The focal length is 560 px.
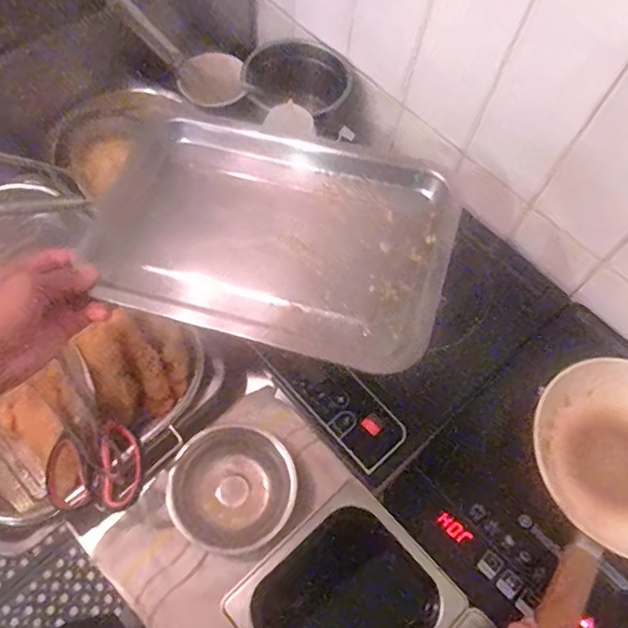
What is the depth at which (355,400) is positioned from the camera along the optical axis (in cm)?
60.3

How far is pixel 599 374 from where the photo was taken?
61.7 cm

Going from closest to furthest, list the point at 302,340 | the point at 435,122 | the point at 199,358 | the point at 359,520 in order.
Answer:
the point at 302,340, the point at 359,520, the point at 199,358, the point at 435,122

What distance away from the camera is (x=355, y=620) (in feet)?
1.69

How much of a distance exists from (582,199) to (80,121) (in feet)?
2.00

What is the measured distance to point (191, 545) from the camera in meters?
0.58

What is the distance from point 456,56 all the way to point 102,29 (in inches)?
17.75

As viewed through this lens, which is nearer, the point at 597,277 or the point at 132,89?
the point at 597,277

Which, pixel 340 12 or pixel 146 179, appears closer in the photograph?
pixel 146 179

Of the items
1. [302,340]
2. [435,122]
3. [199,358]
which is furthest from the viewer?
[435,122]

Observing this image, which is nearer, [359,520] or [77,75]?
[359,520]

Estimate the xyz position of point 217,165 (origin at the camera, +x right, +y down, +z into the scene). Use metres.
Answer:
(-0.098, -0.151, 0.571)

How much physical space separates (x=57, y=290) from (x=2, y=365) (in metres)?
0.07

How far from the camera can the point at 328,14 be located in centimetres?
75.3

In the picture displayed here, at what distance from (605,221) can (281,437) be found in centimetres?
42.5

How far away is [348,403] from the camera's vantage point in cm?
60.3

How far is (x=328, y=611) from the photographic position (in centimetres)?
51.6

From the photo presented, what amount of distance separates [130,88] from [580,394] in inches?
26.12

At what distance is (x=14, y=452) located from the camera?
0.63 meters

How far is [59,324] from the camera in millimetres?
451

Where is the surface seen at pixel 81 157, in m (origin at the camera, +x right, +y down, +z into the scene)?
(-0.301, -0.201, 0.723)

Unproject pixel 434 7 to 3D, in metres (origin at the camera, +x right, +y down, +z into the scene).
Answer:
(0.130, -0.331, 0.618)

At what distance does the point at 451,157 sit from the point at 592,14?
236 mm
